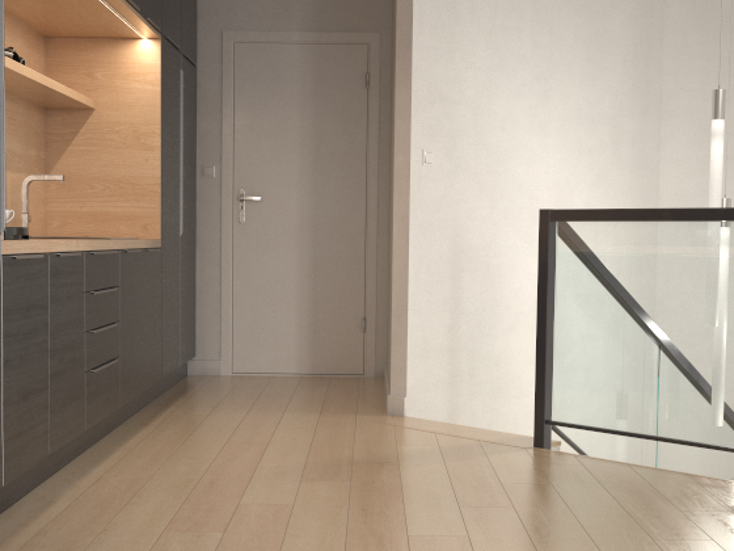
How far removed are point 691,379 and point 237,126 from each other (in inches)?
147

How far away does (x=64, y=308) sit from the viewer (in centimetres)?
415

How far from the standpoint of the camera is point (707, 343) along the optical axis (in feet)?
14.3

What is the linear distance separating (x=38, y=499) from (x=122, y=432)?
1.32m

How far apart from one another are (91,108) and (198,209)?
1.40 metres

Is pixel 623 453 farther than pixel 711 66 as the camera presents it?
No

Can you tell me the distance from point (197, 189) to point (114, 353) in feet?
8.03

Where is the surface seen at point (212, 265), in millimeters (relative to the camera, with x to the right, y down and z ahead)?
(-963, -60, 7268)

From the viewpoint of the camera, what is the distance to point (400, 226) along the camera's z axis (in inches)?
225

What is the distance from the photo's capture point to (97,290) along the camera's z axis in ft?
15.3

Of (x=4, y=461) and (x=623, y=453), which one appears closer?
(x=4, y=461)

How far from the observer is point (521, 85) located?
623 cm

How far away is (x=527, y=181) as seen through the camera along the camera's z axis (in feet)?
20.7

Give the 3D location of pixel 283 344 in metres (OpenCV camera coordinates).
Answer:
(-0.52, 0.43, 7.28)

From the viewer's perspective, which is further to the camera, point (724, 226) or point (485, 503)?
point (724, 226)

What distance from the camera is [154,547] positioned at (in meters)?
3.22

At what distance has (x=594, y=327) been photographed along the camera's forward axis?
470cm

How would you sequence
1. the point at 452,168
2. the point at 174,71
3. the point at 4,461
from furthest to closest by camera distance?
the point at 174,71 → the point at 452,168 → the point at 4,461

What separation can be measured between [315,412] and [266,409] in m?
0.26

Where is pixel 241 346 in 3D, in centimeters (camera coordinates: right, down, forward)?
(-79, 45, 728)

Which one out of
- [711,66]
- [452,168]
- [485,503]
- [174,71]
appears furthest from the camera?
[711,66]

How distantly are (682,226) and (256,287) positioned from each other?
3.43m

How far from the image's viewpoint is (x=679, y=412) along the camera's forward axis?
175 inches
